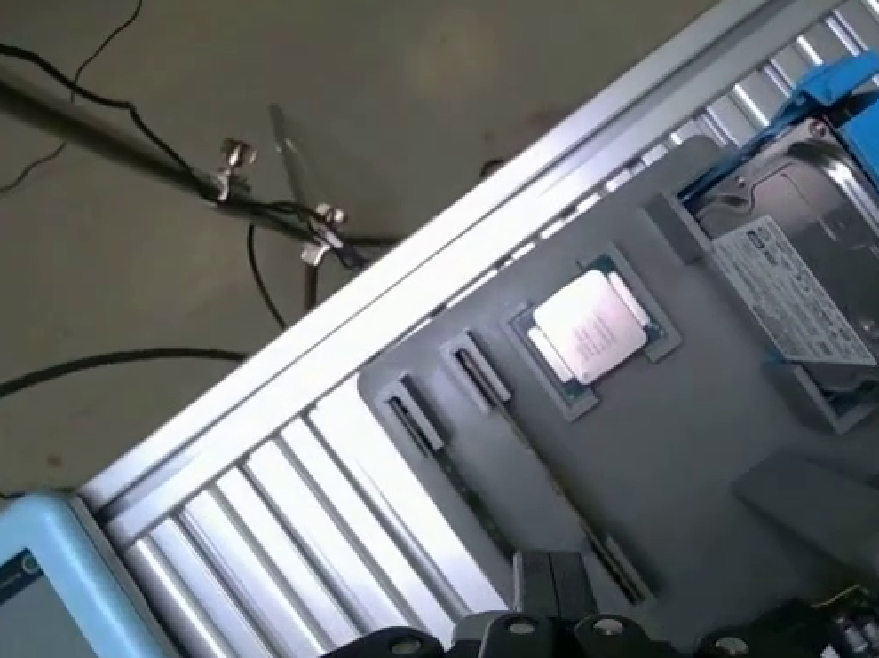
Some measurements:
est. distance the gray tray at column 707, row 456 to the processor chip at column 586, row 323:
8.5 cm
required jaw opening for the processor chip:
5.0 cm
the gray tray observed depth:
32.4 cm
